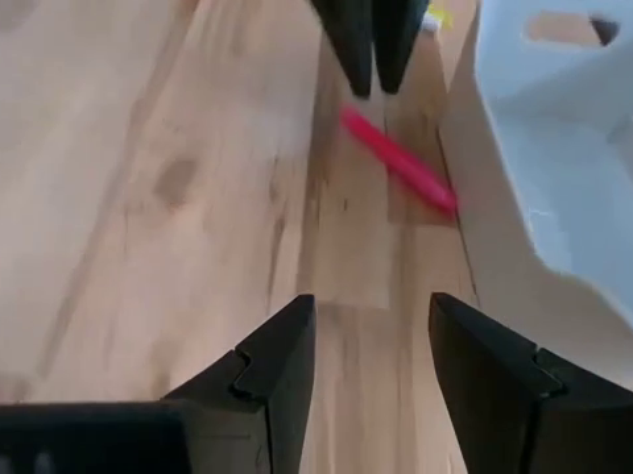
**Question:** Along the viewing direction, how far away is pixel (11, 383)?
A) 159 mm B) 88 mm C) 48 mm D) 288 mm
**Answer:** A

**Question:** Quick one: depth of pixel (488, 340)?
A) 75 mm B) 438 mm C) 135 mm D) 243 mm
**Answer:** A

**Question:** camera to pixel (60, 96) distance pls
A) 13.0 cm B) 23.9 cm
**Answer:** B

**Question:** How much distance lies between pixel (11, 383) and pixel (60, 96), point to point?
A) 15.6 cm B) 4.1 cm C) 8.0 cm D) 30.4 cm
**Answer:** A

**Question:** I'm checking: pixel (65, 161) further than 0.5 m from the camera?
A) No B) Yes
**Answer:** A

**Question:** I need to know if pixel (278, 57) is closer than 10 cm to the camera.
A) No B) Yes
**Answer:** A

